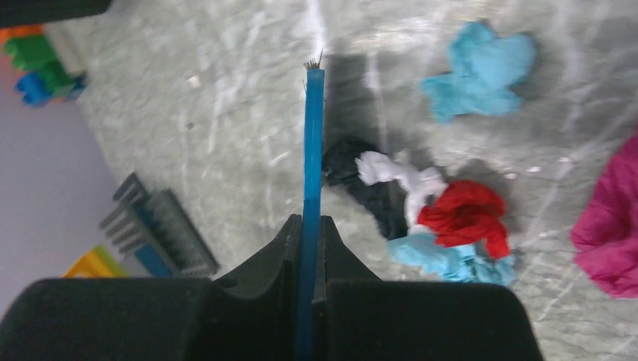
What's the camera depth reading for pixel column 299, row 250? Reply in plain English.
Answer: I'd estimate 10.0cm.
Estimate depth: pixel column 442, row 174. Reply in plain English.
Answer: 18.7cm, roughly.
How far is pixel column 299, row 250 to pixel column 53, row 180? Reply in plain English.
Answer: Best guess: 57.9cm.
Distance, pixel column 352, row 127 to pixel column 442, row 174? Reply in plain English.
Answer: Estimated: 6.2cm.
Pixel column 53, row 180 — depth? Reply in plain English.
Answer: Maybe 50.3cm.
Give me the depth of pixel column 262, row 213. Reply in plain English.
Answer: Close to 31.6cm.
Work out whether pixel column 352, row 127 or pixel column 329, row 198 is the more distant one. Reply in plain English.
Answer: Pixel column 329, row 198 is further away.
